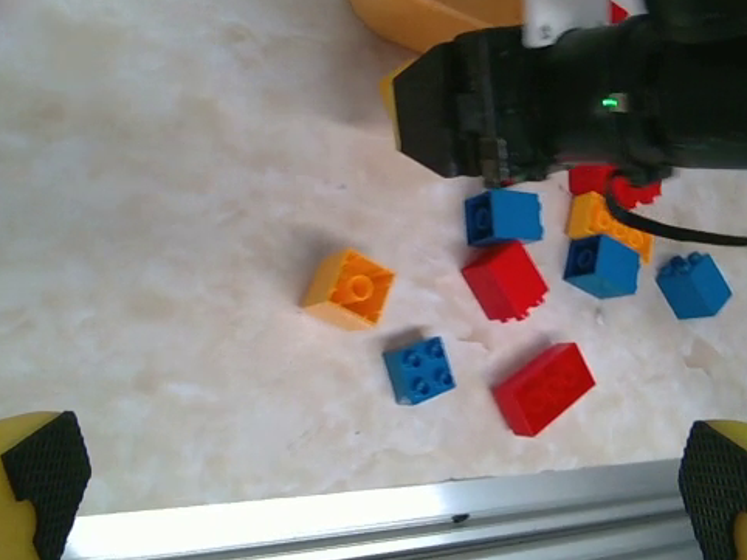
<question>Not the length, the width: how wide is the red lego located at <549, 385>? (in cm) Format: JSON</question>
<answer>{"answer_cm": 3.7}</answer>
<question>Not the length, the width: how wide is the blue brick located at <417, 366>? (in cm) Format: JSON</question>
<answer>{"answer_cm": 3.5}</answer>
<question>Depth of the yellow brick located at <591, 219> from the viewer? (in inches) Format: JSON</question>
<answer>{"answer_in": 17.0}</answer>
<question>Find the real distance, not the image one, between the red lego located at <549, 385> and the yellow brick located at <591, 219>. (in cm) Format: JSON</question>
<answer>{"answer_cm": 12.3}</answer>
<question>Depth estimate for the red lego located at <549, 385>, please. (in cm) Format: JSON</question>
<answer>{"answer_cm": 38.4}</answer>
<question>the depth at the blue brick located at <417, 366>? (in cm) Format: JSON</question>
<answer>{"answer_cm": 34.4}</answer>
